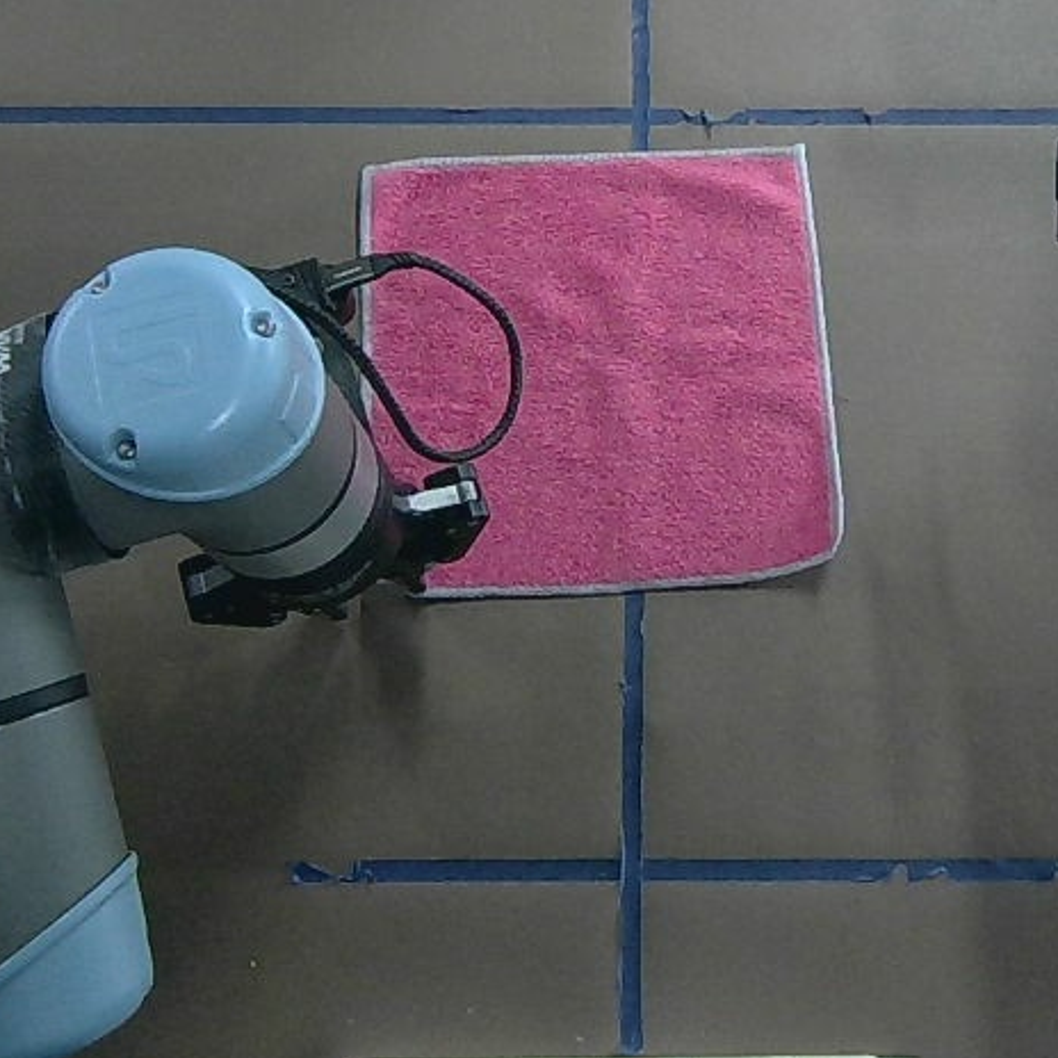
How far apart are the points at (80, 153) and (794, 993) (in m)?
0.578
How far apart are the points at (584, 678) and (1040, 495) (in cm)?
25.1
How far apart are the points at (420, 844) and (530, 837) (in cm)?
5.2
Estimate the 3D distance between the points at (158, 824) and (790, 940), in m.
0.304
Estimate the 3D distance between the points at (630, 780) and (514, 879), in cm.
7.1
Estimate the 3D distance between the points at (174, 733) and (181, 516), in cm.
31.0
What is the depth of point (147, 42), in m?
0.910
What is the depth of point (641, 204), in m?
0.870
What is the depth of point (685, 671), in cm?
79.1
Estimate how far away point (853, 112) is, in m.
0.898
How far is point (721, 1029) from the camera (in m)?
0.732
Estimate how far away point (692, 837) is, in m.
0.761
